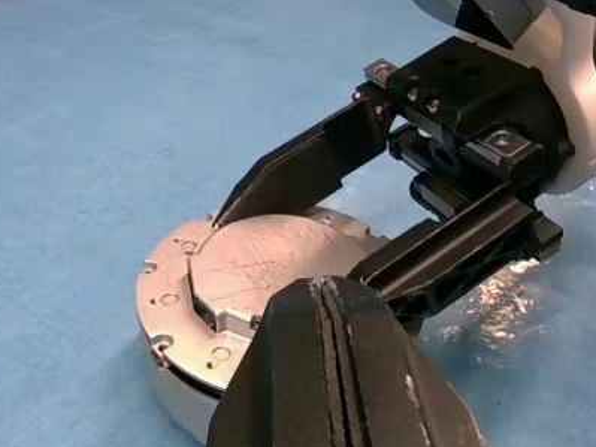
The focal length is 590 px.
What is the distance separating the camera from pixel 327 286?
94 millimetres

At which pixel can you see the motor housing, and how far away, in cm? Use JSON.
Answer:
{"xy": [179, 395], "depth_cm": 17.1}

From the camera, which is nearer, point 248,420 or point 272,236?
point 248,420

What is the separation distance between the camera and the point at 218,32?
437 mm

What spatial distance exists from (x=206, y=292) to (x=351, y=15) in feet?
1.23

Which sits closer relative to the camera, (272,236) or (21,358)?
(272,236)

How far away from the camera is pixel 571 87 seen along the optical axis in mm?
163

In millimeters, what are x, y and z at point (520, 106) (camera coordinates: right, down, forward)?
(62, -33, 167)

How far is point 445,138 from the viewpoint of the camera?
0.570 feet

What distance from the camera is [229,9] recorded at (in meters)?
0.47

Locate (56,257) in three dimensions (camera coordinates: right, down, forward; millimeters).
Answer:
(-107, 15, 256)

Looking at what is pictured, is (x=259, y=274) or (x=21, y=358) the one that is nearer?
(x=259, y=274)

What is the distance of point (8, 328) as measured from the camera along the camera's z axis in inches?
8.93

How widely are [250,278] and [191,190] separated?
131 mm

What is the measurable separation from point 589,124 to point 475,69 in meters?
0.04

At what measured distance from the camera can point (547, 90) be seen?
169mm

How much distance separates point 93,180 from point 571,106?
222 mm

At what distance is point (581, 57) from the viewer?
0.525ft
